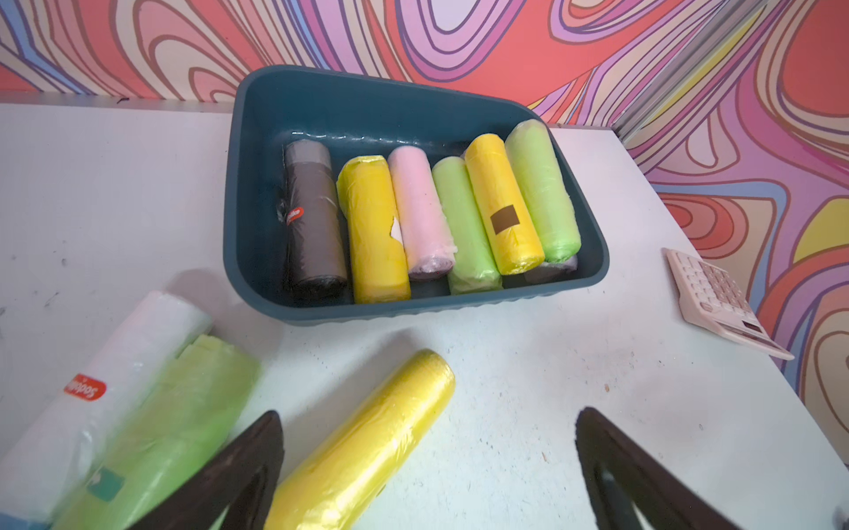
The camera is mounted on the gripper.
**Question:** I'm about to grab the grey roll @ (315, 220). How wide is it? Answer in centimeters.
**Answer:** about 4.7 centimeters

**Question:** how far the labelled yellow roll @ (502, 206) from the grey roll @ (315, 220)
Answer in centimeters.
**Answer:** about 17.1 centimeters

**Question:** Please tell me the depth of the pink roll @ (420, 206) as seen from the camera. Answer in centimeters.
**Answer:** about 29.0 centimeters

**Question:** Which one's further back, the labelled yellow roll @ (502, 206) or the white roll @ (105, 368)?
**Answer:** the labelled yellow roll

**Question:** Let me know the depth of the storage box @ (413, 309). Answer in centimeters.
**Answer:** about 21.8 centimeters

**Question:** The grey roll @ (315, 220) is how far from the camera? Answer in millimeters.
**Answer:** about 263 millimeters

